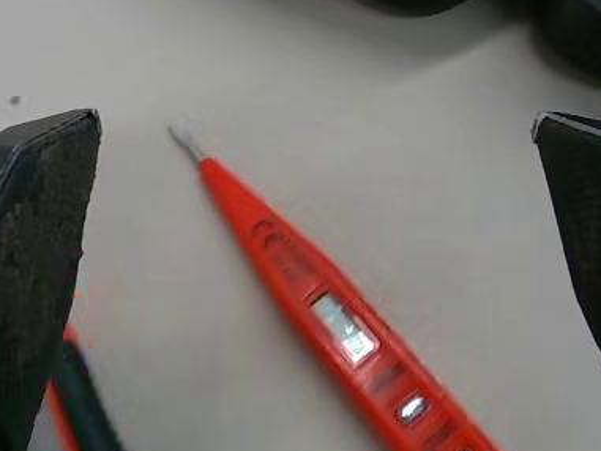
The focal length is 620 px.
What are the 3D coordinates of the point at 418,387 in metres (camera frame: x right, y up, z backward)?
(0.028, -0.037, -0.149)

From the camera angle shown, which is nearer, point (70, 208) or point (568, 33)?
point (70, 208)

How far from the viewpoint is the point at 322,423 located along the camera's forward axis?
155mm

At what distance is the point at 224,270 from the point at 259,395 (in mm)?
37

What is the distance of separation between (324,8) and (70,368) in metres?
0.142

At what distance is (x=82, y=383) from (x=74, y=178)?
0.298 feet

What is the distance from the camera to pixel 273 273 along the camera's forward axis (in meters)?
0.170

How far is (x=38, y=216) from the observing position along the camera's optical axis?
0.072 meters

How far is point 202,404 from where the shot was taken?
15.9 cm

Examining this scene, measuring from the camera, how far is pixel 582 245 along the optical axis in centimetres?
8.6

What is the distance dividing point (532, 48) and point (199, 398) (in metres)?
0.150

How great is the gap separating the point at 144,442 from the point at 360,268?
0.234 ft

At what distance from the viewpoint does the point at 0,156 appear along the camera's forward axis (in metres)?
0.069

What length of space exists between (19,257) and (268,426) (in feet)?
0.333

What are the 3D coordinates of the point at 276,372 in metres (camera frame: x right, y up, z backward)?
(-0.006, -0.037, -0.163)

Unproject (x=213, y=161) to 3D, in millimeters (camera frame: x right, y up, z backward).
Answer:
(-27, 20, -190)

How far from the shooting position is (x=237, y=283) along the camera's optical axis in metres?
0.177

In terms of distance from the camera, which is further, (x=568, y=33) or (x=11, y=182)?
(x=568, y=33)

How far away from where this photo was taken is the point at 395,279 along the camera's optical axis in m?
0.173

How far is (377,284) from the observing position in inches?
6.79
